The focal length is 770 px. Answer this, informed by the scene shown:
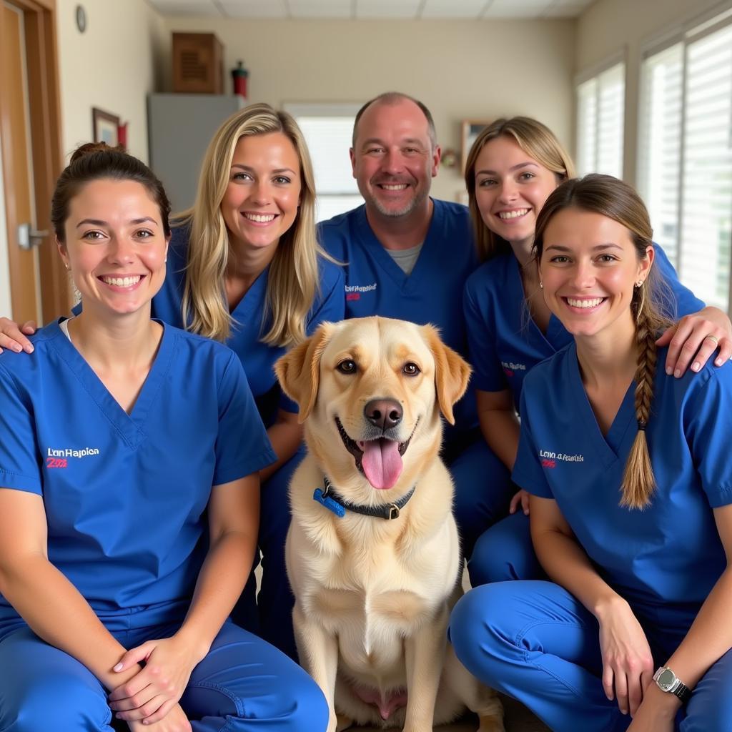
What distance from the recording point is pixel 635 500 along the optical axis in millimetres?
1488

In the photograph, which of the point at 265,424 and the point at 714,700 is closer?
the point at 714,700

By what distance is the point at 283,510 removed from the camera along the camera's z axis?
2.05 meters

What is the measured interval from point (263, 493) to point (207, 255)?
0.66 m

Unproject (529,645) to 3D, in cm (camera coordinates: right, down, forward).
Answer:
(32, 55, 151)

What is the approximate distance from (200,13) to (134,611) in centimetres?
652

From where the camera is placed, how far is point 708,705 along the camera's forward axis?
1.27 meters

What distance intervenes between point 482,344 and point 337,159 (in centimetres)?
569

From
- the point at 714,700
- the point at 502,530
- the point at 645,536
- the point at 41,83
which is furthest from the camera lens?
the point at 41,83

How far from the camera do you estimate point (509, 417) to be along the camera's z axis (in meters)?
2.29

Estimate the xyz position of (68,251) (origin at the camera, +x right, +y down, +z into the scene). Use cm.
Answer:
(-59, -23, 153)

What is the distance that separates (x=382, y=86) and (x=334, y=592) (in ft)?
21.4

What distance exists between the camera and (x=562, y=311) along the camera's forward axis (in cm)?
158

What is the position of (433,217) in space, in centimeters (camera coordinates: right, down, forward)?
(23, -50, 260)

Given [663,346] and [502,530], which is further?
[502,530]

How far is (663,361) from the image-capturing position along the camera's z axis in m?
1.52

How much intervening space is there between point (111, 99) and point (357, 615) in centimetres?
499

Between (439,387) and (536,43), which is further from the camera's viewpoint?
(536,43)

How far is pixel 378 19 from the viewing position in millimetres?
7117

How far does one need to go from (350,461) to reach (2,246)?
312 centimetres

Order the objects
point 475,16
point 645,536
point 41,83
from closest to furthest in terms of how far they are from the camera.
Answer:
point 645,536 → point 41,83 → point 475,16

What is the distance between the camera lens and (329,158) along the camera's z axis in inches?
299

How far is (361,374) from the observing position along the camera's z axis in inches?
63.2
